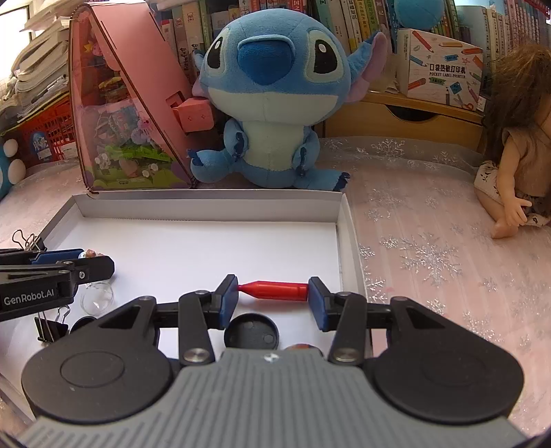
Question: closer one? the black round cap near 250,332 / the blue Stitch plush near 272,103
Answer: The black round cap, it seems.

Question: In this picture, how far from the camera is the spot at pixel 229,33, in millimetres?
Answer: Its depth is about 180mm.

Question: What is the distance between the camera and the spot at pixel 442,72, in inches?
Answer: The depth is 9.2in.

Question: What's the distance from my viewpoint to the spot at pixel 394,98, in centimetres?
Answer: About 26.8cm.

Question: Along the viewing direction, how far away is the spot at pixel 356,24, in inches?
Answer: The camera is 10.5in from the spot at pixel 356,24.

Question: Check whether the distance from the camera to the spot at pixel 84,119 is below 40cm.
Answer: yes

